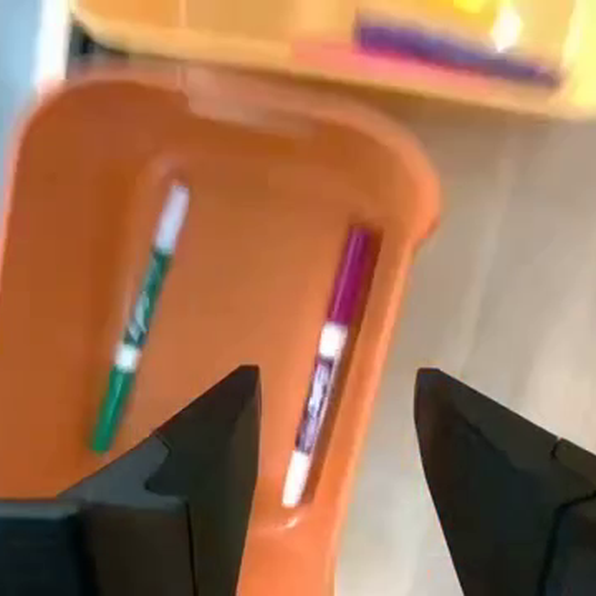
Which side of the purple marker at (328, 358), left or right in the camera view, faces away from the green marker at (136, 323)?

right

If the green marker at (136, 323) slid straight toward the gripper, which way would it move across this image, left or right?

right

